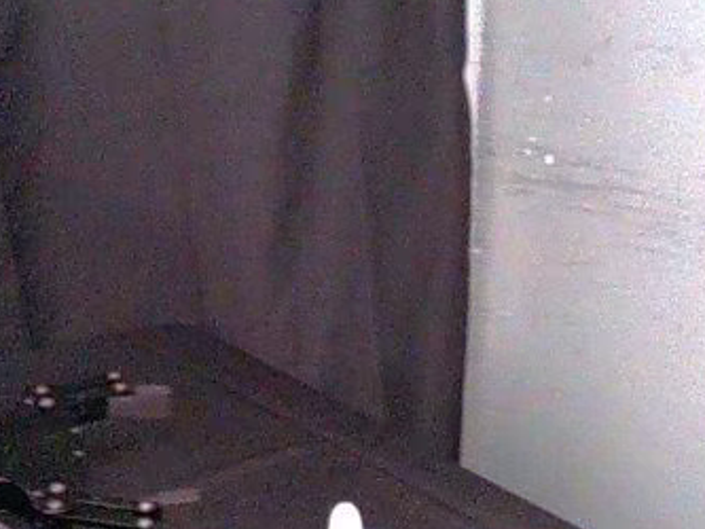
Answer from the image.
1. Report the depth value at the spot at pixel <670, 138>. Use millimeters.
Around 794 millimeters.
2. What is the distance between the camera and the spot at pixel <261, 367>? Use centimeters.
It's roughly 82.8 centimeters from the lens.
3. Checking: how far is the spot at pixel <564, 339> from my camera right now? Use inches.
Roughly 36.2 inches.
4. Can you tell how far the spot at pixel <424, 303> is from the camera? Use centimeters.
The camera is 98.2 centimeters from the spot at pixel <424, 303>.
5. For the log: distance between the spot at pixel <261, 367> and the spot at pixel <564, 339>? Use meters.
About 0.333 meters.
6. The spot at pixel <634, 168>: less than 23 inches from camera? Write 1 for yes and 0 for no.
0
